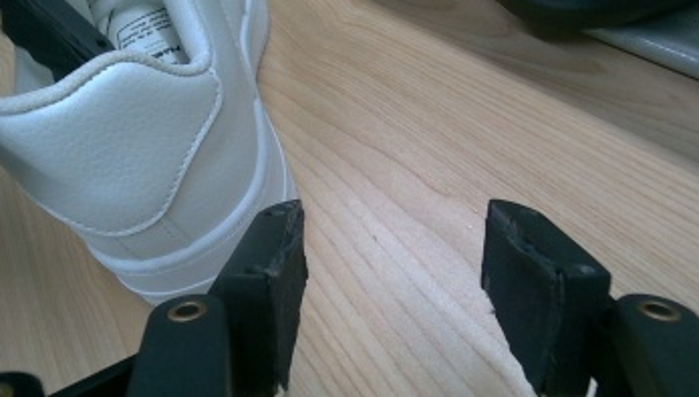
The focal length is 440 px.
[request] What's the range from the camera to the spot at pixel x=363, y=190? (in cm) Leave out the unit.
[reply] 19.2
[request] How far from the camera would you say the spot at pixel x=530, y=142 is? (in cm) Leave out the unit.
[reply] 18.4
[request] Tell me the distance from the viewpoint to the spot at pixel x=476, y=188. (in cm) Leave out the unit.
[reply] 17.7
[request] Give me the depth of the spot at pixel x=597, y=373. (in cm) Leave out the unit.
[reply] 7.0
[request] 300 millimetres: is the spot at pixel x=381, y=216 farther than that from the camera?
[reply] No
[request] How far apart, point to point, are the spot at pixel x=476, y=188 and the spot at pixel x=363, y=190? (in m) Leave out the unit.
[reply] 0.048
